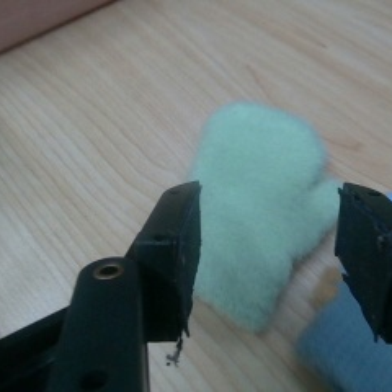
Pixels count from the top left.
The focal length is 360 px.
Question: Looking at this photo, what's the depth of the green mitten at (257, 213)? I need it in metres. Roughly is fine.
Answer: 0.17 m

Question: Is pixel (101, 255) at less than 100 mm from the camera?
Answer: No

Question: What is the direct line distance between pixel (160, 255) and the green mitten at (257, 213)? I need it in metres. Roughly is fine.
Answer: 0.10 m

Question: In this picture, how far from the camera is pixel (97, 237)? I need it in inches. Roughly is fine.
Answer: 7 in

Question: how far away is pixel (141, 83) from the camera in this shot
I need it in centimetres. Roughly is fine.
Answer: 25 cm

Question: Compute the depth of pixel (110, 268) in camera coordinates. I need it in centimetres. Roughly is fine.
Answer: 7 cm

